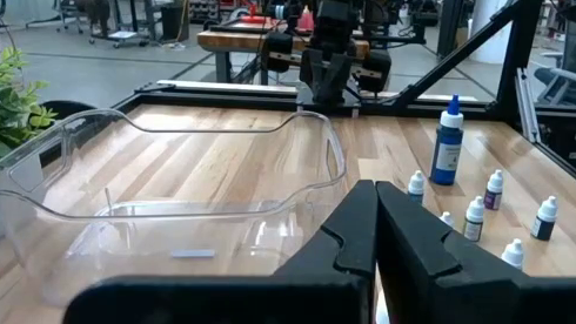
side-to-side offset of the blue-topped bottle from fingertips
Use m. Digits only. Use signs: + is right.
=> +0.113
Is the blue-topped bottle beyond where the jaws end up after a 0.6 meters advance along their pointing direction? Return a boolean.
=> false
